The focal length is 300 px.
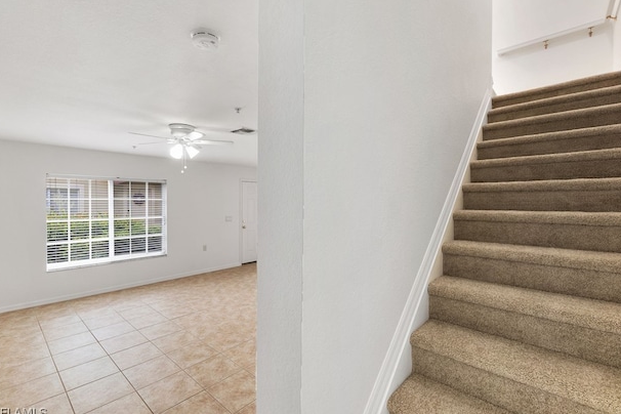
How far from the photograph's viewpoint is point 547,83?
12.5 feet

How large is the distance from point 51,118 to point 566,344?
4.33m

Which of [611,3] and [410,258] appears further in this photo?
[611,3]

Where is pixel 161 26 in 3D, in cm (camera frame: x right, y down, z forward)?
(-77, -94, 152)

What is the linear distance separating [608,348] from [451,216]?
0.86 m

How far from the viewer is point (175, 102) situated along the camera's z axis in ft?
8.66

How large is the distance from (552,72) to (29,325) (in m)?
7.30

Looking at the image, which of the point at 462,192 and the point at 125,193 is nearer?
the point at 462,192

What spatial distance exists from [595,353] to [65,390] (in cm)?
346

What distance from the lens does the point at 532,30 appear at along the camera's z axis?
12.7 feet

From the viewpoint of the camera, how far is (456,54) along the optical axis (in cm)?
192

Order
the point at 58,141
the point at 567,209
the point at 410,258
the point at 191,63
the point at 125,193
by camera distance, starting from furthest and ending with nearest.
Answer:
the point at 125,193, the point at 58,141, the point at 191,63, the point at 567,209, the point at 410,258

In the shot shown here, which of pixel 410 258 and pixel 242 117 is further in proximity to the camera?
pixel 242 117

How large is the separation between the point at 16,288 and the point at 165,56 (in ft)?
15.0

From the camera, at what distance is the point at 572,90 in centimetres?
240

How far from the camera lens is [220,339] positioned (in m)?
3.35

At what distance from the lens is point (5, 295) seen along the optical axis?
4.10 meters

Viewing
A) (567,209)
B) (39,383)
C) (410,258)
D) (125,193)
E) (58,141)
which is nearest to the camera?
(410,258)

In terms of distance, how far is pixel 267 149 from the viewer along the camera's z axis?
2.81 feet

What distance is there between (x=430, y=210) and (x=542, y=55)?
3769 mm

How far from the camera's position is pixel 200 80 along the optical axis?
7.16ft

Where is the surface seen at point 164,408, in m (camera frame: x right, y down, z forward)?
(-1.10, 1.51, 2.21)

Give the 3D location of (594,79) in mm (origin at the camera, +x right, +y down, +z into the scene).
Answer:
(2148, -964, 2297)
